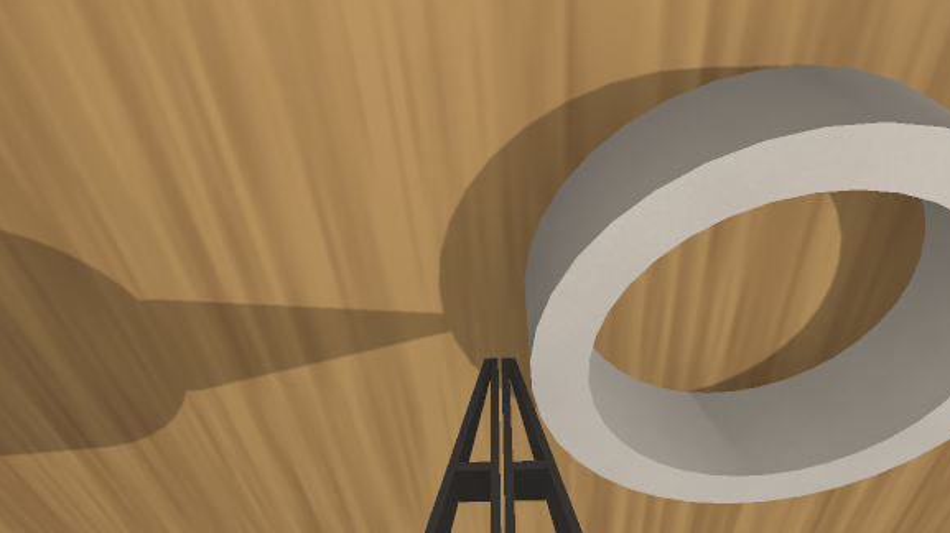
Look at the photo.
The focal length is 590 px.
Distance from the claw tips to the roll of tape @ 741,166 is estimated at 2.6 inches.
The camera depth at the point at 224,425 is 6.3 inches.
Lining my fingers up with the point at 61,433 takes a sideways move of 4.7 inches to the left.
